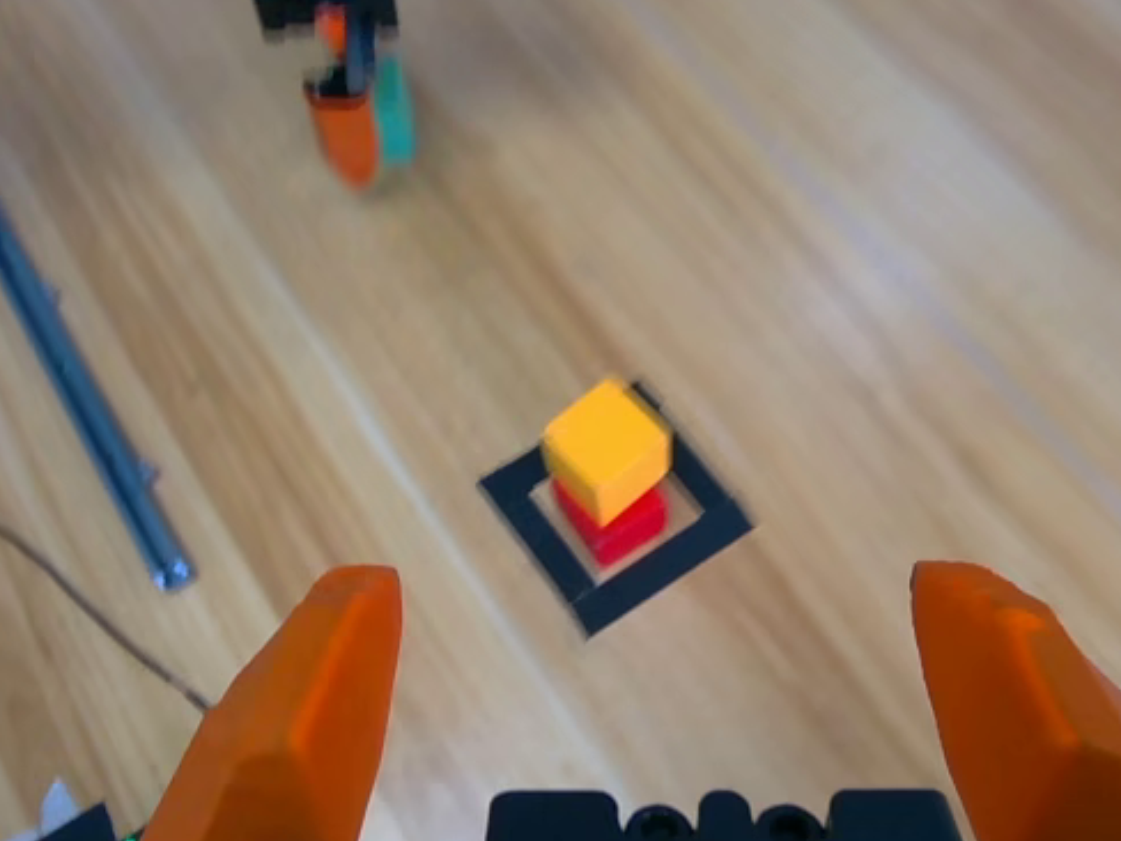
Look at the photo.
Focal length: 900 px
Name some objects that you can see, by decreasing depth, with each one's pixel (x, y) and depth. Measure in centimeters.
1. red cube: [644, 520]; 42.8 cm
2. yellow cube: [607, 451]; 37.9 cm

